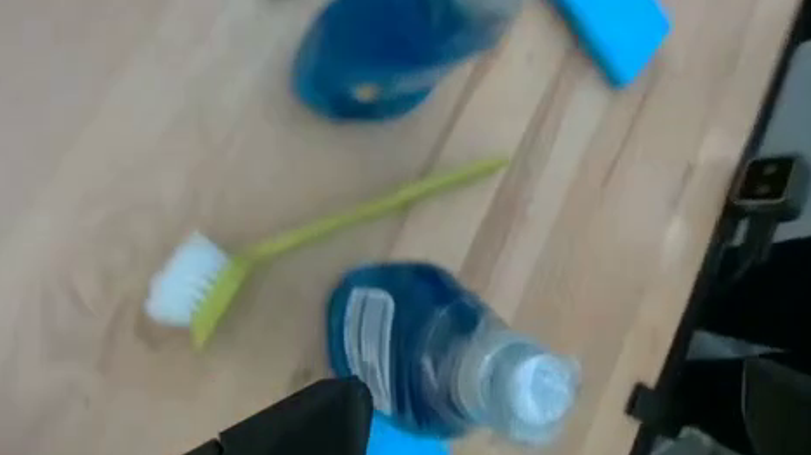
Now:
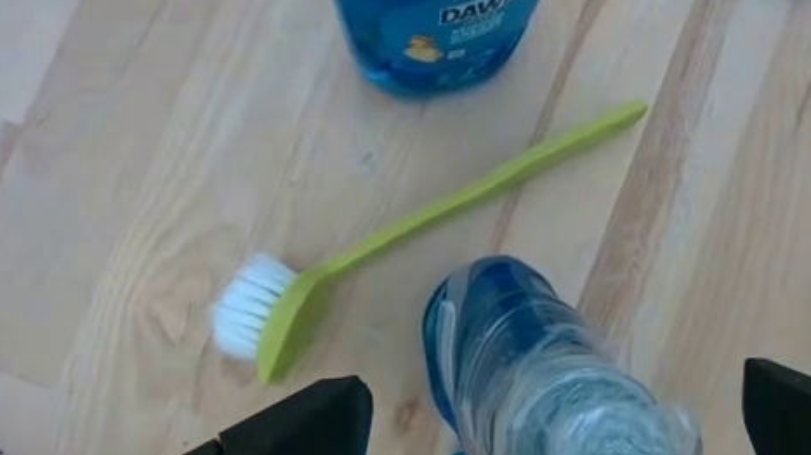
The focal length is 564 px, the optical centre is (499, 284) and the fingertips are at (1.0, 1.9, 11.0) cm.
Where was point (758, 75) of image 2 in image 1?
[582, 148]
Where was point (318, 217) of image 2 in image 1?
[242, 208]
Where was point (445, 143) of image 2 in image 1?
[355, 162]
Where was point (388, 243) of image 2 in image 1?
[309, 239]
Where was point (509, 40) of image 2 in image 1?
[420, 94]
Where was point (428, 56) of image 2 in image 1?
[367, 97]
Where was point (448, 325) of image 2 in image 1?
[380, 308]
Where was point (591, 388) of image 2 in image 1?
[525, 348]
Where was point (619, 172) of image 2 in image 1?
[483, 204]
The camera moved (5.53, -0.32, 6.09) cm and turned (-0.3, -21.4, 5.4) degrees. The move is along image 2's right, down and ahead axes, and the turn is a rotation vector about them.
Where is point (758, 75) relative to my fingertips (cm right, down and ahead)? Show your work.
Same point in image 1: (582, 148)
Lens distortion: small
Without the rotation = (582, 148) rotated by (0.3, 21.4, -5.4) degrees = (805, 107)
Parallax in x = 805 - 758 = 47 px
Pixels from centre = 805 - 499 = 306 px
Depth = (focal length * move right - pixels from centre * move ahead) / parallax = (564 * 5.53 - 306 * 6.09) / 47 = (3118.92 - 1863.54) / 47 = 1255.38 / 47 = 26.7 cm
Right of the camera = (x - centre x) * depth / focal length = (758 - 499) * 26.7 / 564 = 12.3 cm
Down from the camera = (y - centre y) * depth / focal length = (75 - 284) * 26.7 / 564 = -9.9 cm
From the fingertips = (right, down, depth) - fingertips = (12.3, -9.9, 26.7) - (1.0, 1.9, 11.0) = (11.3, -11.8, 15.7) cm
Between the fingers? no
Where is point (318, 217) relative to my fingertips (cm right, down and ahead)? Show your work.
Same point in image 1: (242, 208)
Lens distortion: small
Without the rotation = (242, 208) rotated by (0.3, 21.4, -5.4) degrees = (463, 225)
Parallax in x = 463 - 318 = 145 px
Pixels from centre = 463 - 499 = -36 px
Depth = (focal length * move right - pixels from centre * move ahead) / parallax = (564 * 5.53 - (-36) * 6.09) / 145 = (3118.92 - (-219.24)) / 145 = 3338.16 / 145 = 23.0 cm
Right of the camera = (x - centre x) * depth / focal length = (318 - 499) * 23.0 / 564 = -7.4 cm
Down from the camera = (y - centre y) * depth / focal length = (217 - 284) * 23.0 / 564 = -2.7 cm
From the fingertips = (right, down, depth) - fingertips = (-7.4, -2.7, 23.0) - (1.0, 1.9, 11.0) = (-8.4, -4.6, 12.0) cm
Between the fingers? no
